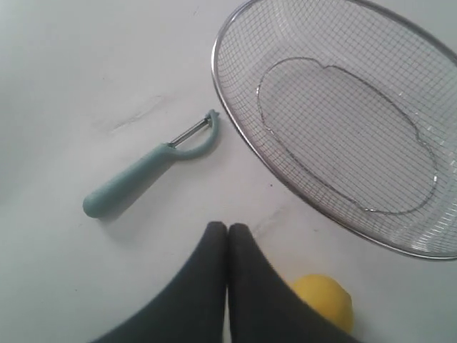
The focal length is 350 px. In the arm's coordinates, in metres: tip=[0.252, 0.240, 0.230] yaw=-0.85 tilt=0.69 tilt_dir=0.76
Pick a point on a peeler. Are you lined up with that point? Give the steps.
Peeler: pixel (143, 177)
Going straight down, the gripper lands at: (229, 269)
Error right in the image ≈ -0.087 m
Error up in the image ≈ 0.086 m
Image right, in the arm's axes = (cos(yaw), sin(yaw)) = (cos(-0.85), sin(-0.85)) = (0.660, -0.751)
Image up, in the arm's axes = (-sin(yaw), cos(yaw)) = (0.751, 0.660)
Move = error right · image right + error up · image up = -0.087 · (0.660, -0.751) + 0.086 · (0.751, 0.660) = (0.007, 0.122) m
New position = tip + move = (0.252, 0.240) + (0.007, 0.122) = (0.259, 0.362) m
Length of the move = √(0.007² + 0.122²) = 0.122 m
Lined up (within 0.02 m)? 0.122 ≥ 0.02, so no
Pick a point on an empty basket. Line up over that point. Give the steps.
Empty basket: pixel (235, 108)
Going straight down, the gripper lands at: (229, 269)
Error right in the image ≈ 0.004 m
Error up in the image ≈ 0.148 m
Image right, in the arm's axes = (cos(yaw), sin(yaw)) = (cos(-0.85), sin(-0.85)) = (0.660, -0.751)
Image up, in the arm's axes = (-sin(yaw), cos(yaw)) = (0.751, 0.660)
Move = error right · image right + error up · image up = 0.004 · (0.660, -0.751) + 0.148 · (0.751, 0.660) = (0.114, 0.095) m
New position = tip + move = (0.252, 0.240) + (0.114, 0.095) = (0.366, 0.335) m
Length of the move = √(0.114² + 0.095²) = 0.148 m
Lined up to begin with (within 0.02 m)? 0.148 ≥ 0.02, so no
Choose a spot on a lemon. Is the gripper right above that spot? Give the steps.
Lemon: pixel (325, 302)
Going straight down, the gripper lands at: (229, 269)
Error right in the image ≈ 0.072 m
Error up in the image ≈ -0.024 m
Image right, in the arm's axes = (cos(yaw), sin(yaw)) = (cos(-0.85), sin(-0.85)) = (0.660, -0.751)
Image up, in the arm's axes = (-sin(yaw), cos(yaw)) = (0.751, 0.660)
Move = error right · image right + error up · image up = 0.072 · (0.660, -0.751) + (-0.024) · (0.751, 0.660) = (0.029, -0.070) m
New position = tip + move = (0.252, 0.240) + (0.029, -0.070) = (0.281, 0.170) m
Length of the move = √(0.029² + (-0.070)²) = 0.076 m
Lined up (within 0.02 m)? 0.076 ≥ 0.02, so no
